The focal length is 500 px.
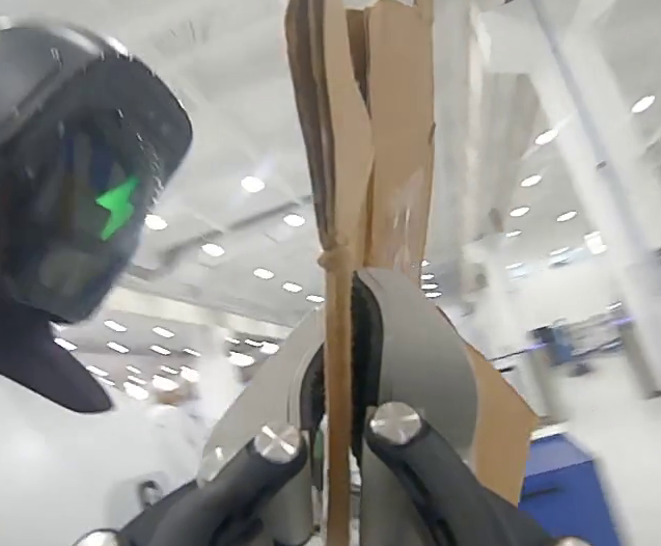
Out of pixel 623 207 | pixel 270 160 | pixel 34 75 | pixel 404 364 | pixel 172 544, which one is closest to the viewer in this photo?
pixel 172 544

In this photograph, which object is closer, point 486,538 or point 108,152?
point 486,538

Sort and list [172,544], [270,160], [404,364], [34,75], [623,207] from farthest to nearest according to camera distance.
1. [270,160]
2. [623,207]
3. [34,75]
4. [404,364]
5. [172,544]

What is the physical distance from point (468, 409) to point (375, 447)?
25mm

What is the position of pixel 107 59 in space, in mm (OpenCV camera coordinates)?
(-161, -158, 371)

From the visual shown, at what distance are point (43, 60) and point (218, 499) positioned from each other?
0.393 m

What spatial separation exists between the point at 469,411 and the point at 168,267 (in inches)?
266.24

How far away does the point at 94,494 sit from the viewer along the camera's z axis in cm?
32.5

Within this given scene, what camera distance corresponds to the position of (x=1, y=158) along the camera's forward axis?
13.61 inches

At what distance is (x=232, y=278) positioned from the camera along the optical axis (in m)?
7.029

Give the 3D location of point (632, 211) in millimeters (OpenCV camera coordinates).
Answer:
(3055, -620, 5012)

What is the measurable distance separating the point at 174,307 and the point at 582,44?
5.519m

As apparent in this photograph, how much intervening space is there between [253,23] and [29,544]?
5.508m

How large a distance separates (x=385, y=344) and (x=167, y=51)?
5.531 meters

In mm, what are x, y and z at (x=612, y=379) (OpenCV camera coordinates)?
(3504, 1288, 6021)

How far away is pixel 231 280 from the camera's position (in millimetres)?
7028

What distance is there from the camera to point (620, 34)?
554.2cm

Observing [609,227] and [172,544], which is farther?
[609,227]

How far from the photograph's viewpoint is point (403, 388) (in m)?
0.098

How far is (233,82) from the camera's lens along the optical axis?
5.341 m

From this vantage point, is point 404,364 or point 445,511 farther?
point 404,364

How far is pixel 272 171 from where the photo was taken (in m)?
6.189

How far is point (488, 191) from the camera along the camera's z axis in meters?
6.843
